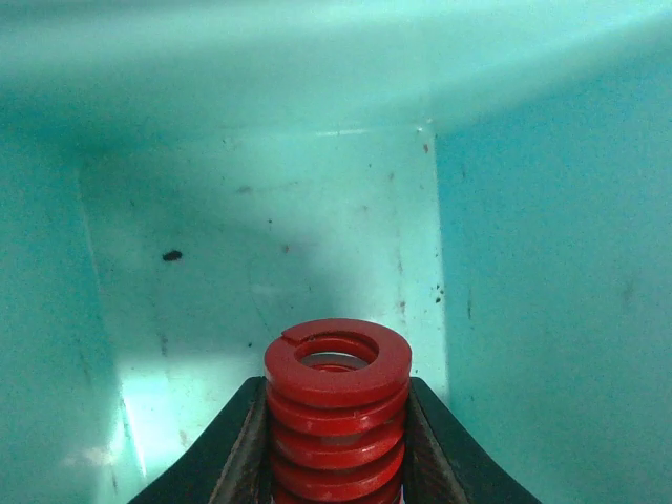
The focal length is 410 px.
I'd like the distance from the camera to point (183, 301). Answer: Along the camera's viewing axis, point (183, 301) is 11 centimeters out.
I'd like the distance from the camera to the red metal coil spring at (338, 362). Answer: Along the camera's viewing axis, the red metal coil spring at (338, 362) is 9 centimeters out.
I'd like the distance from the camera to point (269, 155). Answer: Along the camera's viewing axis, point (269, 155) is 10 centimeters out.
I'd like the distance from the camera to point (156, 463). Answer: Along the camera's viewing axis, point (156, 463) is 11 centimeters out.
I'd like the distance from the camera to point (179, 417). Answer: Along the camera's viewing axis, point (179, 417) is 11 centimeters out.
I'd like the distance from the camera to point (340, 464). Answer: Along the camera's viewing axis, point (340, 464) is 7 centimeters out.
